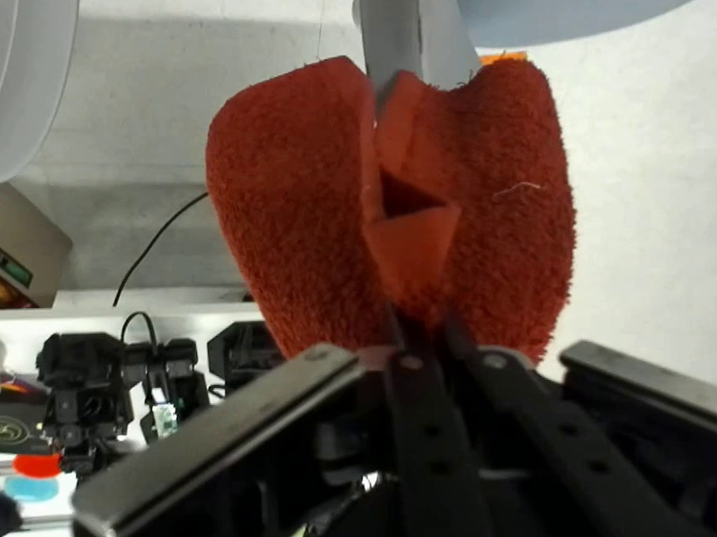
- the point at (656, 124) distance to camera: 1.503 metres.
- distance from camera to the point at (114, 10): 1.177 metres.
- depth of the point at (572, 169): 1.550 metres.
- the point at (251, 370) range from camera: 0.856 metres.
